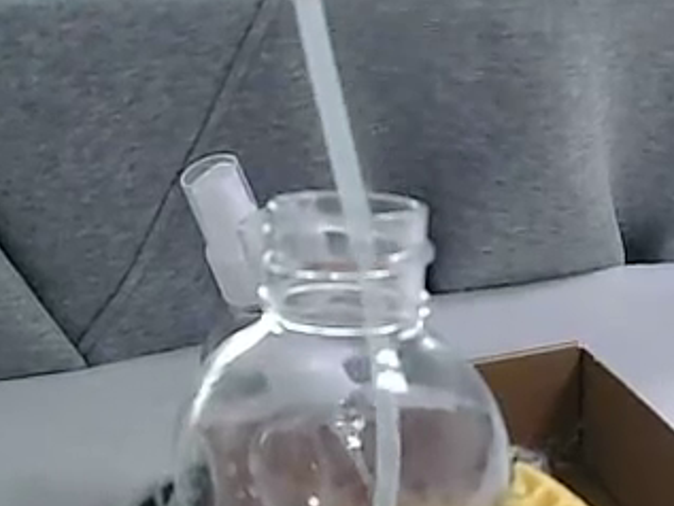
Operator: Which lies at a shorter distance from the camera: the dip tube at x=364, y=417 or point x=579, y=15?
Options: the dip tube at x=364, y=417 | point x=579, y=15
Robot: the dip tube at x=364, y=417
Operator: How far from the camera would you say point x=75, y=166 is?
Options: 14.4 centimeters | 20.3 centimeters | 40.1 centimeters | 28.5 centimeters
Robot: 40.1 centimeters
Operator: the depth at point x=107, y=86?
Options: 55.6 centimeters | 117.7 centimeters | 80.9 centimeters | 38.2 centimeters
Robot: 38.2 centimeters
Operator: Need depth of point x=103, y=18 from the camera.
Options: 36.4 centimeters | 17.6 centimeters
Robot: 36.4 centimeters
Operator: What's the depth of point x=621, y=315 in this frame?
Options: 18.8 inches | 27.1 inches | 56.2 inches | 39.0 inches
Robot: 18.8 inches
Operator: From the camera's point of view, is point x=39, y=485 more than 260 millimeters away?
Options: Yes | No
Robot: Yes
